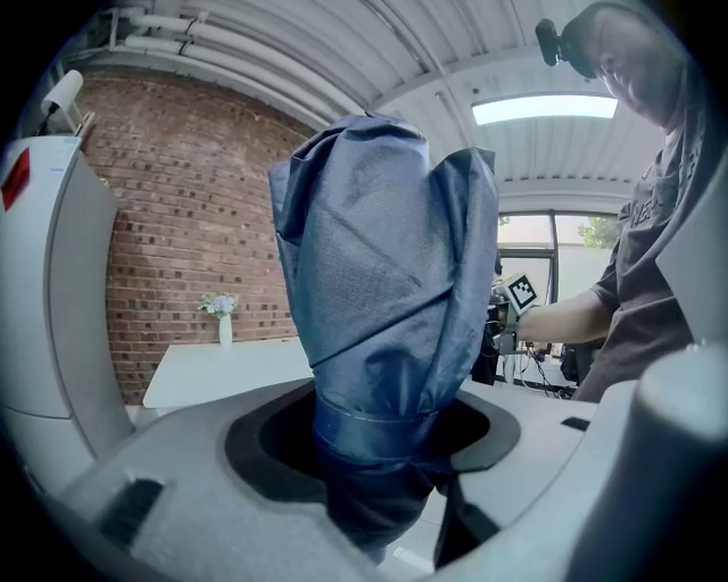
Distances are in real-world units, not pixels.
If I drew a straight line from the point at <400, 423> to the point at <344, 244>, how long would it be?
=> 0.083 meters
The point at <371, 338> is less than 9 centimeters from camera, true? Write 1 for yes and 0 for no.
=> 1
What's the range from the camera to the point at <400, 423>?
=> 0.066 meters
